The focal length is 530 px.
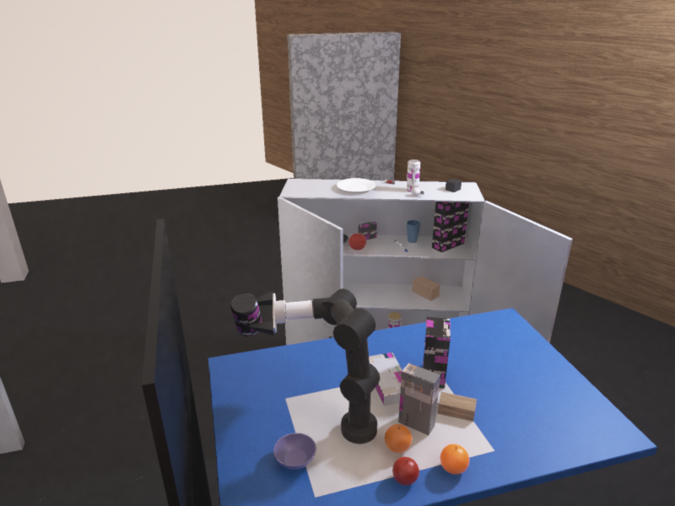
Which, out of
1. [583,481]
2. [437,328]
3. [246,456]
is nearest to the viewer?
[246,456]

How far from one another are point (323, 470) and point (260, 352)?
1.711ft

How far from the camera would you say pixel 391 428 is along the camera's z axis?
134.6 cm

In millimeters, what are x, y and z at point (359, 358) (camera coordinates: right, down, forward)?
(55, 258, 1282)

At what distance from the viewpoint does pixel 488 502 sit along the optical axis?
2.182 meters

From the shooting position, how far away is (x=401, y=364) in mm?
1668

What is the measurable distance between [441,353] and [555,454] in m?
0.383

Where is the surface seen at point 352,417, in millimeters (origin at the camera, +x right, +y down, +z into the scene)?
(39, 430, 1371)

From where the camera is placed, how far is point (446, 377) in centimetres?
161.4

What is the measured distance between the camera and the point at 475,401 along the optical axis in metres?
1.466

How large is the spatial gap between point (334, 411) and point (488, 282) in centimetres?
109.7

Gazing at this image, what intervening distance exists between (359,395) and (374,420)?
0.485ft

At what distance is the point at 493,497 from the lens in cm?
220.0

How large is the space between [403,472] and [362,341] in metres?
0.324

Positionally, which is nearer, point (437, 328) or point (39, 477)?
point (437, 328)

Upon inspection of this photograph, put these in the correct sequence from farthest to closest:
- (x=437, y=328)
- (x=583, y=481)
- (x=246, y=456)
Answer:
(x=583, y=481), (x=437, y=328), (x=246, y=456)

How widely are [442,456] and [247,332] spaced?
1.992 ft

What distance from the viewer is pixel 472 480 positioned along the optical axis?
1.278 meters

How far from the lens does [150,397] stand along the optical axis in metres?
0.875

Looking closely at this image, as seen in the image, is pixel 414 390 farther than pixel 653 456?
No

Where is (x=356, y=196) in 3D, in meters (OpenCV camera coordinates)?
(0.081, -0.241, 2.256)

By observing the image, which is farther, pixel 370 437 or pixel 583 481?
pixel 583 481

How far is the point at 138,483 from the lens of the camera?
2269 mm
